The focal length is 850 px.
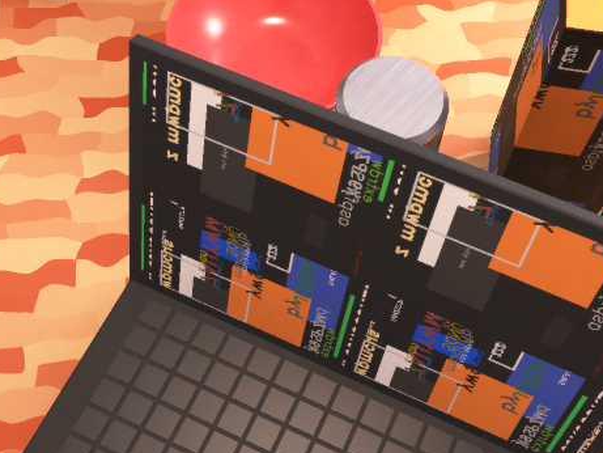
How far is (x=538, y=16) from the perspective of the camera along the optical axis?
49.5 cm

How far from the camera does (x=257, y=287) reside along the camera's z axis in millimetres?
505

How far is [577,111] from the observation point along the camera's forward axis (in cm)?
47.0

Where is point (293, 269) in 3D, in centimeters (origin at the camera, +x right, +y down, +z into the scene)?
(-0.4, 2.4, 48.0)

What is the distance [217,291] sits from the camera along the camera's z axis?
52.3 centimetres

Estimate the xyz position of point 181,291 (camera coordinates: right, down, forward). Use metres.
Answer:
(-0.076, 0.041, 0.539)

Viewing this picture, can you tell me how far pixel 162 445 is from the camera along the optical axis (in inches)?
19.86

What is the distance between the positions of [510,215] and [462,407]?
152 mm

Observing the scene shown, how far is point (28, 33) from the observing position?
26.06 inches

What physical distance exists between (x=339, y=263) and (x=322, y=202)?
0.137ft

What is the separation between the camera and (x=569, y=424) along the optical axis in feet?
1.536

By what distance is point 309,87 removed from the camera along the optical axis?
0.636m

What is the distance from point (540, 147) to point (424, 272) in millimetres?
126

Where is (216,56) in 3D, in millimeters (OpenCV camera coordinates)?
(-64, -128, 643)

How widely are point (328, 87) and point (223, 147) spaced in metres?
0.210

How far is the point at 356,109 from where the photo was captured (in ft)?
1.588
